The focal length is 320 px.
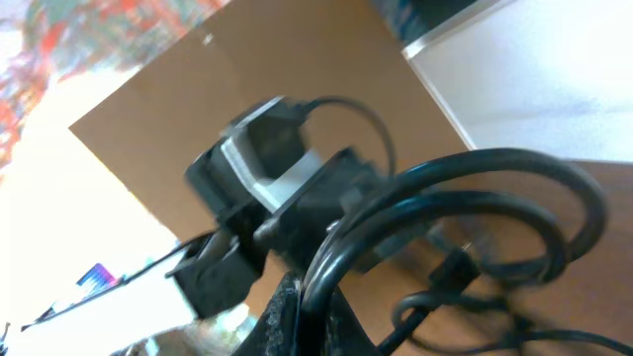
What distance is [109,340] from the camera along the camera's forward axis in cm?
29.9

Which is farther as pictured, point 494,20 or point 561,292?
point 494,20

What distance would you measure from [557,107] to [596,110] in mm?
69

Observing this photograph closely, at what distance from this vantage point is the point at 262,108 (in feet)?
0.679

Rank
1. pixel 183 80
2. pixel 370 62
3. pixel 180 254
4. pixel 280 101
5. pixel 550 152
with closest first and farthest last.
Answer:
pixel 280 101 → pixel 180 254 → pixel 550 152 → pixel 183 80 → pixel 370 62

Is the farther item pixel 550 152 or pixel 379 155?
pixel 379 155

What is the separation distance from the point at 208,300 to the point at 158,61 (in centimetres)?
75.0

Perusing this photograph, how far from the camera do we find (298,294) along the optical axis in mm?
79

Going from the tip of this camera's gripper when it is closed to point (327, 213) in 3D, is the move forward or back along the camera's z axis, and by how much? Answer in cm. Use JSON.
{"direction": "forward", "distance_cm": 10.1}

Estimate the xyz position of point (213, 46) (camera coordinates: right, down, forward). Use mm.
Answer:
(-265, -341, 841)

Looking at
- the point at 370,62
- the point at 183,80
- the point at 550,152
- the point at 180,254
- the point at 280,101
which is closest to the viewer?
the point at 280,101

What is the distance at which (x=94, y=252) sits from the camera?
7.979 ft

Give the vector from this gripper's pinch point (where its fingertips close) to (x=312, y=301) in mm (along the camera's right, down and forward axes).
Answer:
(0, -6, -19)

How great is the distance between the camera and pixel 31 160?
239.3 centimetres

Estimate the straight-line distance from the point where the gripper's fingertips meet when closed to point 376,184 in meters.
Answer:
0.107

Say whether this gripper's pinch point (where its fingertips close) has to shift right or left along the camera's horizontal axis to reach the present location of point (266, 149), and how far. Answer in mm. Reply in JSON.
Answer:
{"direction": "left", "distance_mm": 30}

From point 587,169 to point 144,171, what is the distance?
3.359 feet

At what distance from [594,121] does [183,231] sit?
0.960m

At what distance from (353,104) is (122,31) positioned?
2.456 m

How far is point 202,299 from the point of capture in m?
0.287

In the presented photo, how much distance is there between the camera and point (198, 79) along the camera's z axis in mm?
846

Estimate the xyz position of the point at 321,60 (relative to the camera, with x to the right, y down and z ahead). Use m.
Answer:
(0.022, -0.318, 0.882)

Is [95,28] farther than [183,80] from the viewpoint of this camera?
Yes

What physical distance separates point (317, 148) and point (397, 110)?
0.843 feet

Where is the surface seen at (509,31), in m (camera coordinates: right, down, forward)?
(0.365, -0.271, 0.593)

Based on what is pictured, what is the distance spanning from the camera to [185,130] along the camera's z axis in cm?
85.7

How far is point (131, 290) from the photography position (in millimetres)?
294
